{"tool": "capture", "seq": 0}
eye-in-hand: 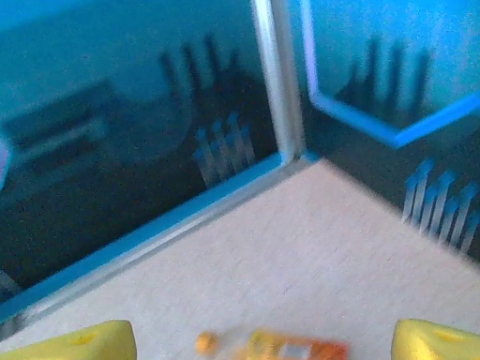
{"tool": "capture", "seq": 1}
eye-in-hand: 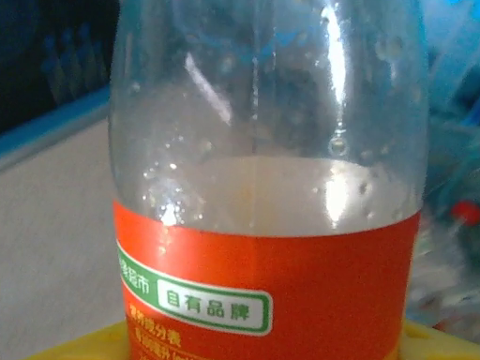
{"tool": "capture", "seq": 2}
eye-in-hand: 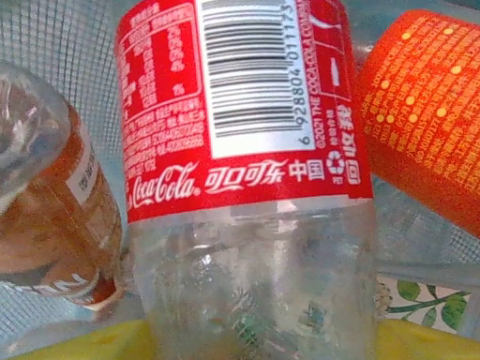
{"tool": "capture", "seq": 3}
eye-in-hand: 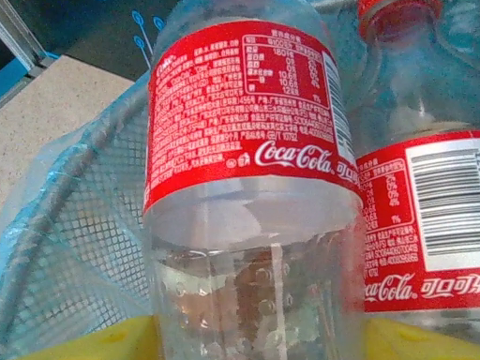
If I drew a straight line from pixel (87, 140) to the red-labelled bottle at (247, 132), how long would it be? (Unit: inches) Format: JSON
{"value_in": 3.4}
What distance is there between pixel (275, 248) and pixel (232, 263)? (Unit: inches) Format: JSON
{"value_in": 0.4}
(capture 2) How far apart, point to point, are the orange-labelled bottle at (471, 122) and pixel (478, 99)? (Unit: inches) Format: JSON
{"value_in": 0.2}
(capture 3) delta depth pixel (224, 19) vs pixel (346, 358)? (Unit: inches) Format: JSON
{"value_in": 1.1}
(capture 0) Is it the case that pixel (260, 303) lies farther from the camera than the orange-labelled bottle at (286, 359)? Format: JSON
{"value": true}
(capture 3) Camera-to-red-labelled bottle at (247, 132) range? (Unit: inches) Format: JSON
{"value_in": 3.4}
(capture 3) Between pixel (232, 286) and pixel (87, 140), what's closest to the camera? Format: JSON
{"value": "pixel (232, 286)"}
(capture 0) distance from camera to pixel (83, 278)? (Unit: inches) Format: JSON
{"value_in": 28.2}
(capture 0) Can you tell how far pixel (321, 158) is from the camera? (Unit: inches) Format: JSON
{"value_in": 31.3}
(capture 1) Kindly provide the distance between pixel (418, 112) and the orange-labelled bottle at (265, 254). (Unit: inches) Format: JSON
{"value_in": 1.4}
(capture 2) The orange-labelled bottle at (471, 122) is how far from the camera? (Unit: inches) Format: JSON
{"value_in": 3.4}
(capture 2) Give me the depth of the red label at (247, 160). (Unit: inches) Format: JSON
{"value_in": 2.7}
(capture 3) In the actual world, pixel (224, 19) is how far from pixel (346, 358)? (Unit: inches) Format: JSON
{"value_in": 3.6}
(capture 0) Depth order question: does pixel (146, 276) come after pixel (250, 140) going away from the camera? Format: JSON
{"value": false}
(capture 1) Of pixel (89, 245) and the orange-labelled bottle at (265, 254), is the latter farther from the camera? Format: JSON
{"value": false}
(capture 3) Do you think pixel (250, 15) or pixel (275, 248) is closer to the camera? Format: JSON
{"value": "pixel (275, 248)"}
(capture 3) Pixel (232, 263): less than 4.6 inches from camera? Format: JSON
{"value": true}
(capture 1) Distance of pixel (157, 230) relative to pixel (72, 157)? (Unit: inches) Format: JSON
{"value_in": 27.5}
